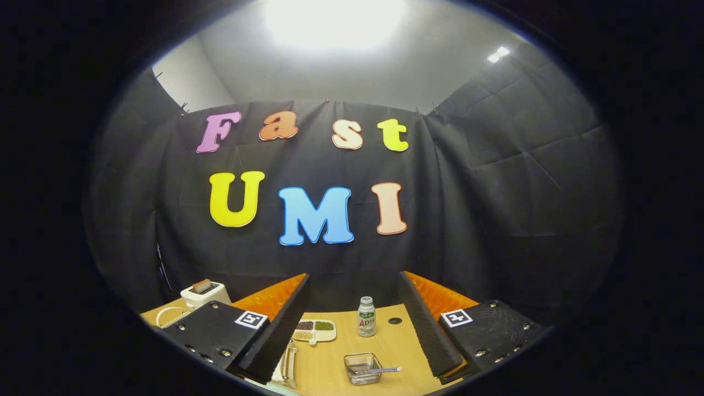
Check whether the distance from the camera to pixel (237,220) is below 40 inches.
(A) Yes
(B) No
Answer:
A
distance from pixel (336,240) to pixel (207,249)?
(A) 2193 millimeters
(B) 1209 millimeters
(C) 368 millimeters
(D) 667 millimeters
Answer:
D
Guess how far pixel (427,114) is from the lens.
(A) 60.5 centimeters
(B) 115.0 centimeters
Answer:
B
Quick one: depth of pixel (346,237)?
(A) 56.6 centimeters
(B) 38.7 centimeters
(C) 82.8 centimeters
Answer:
C
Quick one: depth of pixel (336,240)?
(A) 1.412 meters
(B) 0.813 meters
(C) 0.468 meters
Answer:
B
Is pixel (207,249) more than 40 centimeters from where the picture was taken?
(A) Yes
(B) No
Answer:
A
